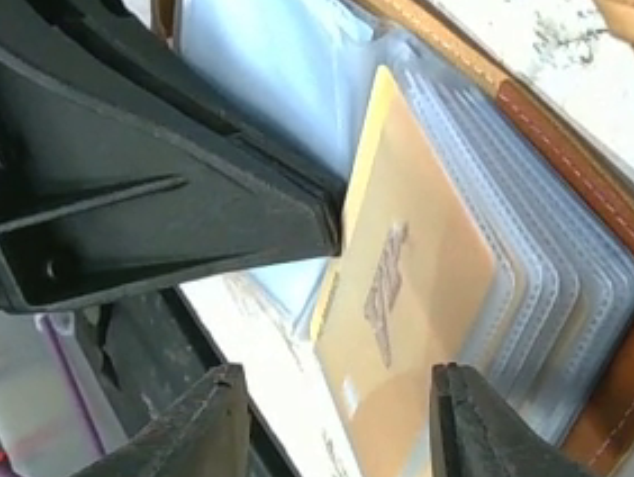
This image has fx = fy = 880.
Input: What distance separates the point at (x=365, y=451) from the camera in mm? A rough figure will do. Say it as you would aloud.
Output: One hundred ninety-seven millimetres
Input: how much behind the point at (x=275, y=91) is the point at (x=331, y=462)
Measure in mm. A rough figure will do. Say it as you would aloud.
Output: Fifty-six millimetres
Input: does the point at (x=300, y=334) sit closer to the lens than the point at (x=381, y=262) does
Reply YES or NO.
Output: NO
